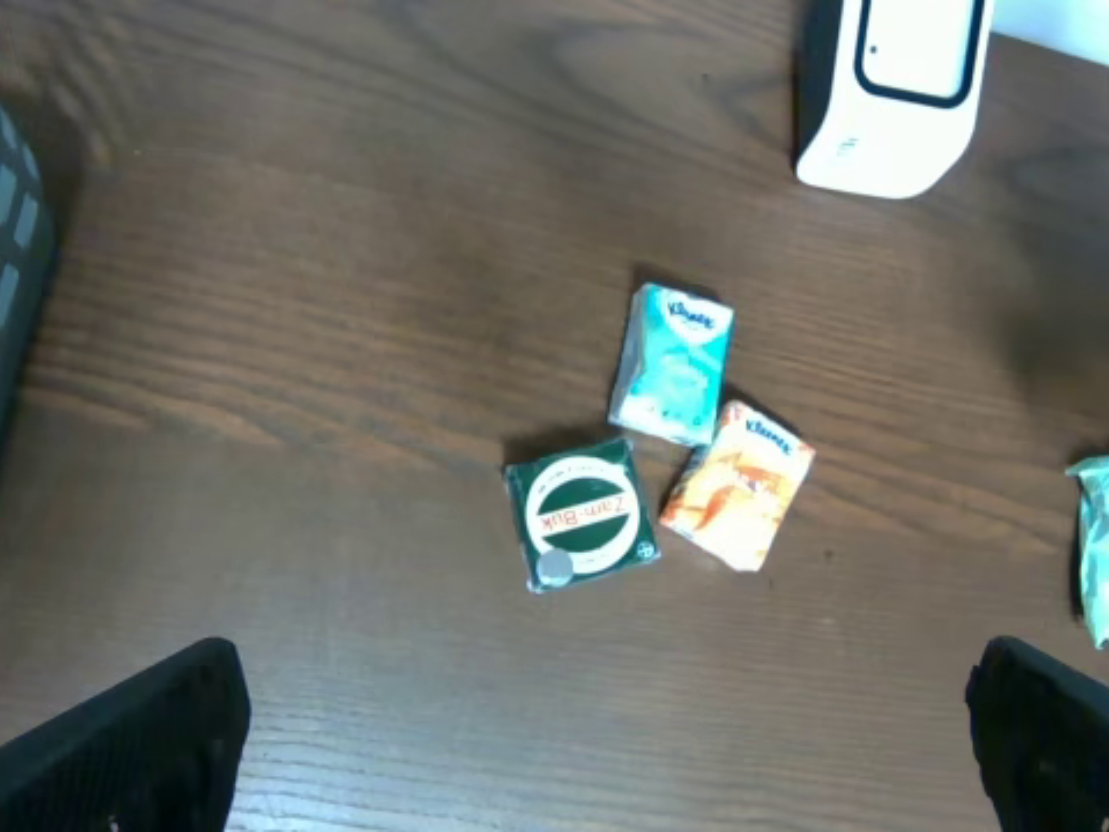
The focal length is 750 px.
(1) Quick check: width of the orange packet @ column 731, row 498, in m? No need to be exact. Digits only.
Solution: 0.05
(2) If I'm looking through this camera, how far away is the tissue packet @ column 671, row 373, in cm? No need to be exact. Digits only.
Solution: 38
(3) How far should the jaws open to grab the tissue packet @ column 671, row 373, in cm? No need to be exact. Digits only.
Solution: 5
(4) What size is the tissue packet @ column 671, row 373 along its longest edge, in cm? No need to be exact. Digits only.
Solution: 8
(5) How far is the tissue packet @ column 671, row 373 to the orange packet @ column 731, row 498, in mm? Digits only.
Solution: 69
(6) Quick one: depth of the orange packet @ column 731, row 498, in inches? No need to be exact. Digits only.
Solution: 15
